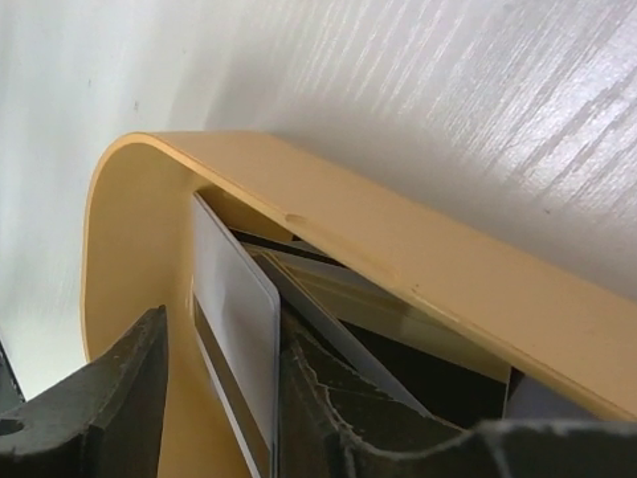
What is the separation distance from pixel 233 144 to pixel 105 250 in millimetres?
63

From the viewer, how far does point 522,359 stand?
0.249 feet

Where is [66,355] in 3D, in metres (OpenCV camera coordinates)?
(-0.146, 0.068, 0.313)

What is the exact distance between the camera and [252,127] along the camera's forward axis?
0.562 feet

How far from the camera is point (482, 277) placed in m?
0.097

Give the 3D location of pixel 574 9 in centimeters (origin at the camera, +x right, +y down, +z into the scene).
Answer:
(4.3, -4.0, 10.8)

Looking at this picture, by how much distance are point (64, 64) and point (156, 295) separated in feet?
0.461

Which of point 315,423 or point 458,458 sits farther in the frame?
point 315,423

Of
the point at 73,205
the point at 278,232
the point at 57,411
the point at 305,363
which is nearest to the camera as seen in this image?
the point at 57,411

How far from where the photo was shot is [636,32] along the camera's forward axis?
0.337 ft

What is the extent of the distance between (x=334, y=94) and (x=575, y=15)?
0.185 ft

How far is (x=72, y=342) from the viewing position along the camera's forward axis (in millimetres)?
305

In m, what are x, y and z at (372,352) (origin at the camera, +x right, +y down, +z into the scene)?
(0.012, 0.027, 0.141)

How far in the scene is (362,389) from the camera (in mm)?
93

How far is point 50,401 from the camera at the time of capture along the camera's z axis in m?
0.080

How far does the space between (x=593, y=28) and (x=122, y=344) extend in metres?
0.102

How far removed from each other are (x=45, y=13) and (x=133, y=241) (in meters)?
0.159

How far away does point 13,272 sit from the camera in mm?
362

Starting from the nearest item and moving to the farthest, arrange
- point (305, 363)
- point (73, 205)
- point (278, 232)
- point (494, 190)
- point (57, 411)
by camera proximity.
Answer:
point (57, 411) < point (305, 363) < point (494, 190) < point (278, 232) < point (73, 205)

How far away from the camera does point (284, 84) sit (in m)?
0.159

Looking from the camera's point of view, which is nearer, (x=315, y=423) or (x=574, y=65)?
(x=315, y=423)

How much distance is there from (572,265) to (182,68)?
0.445ft

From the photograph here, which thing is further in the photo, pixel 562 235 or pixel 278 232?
pixel 278 232
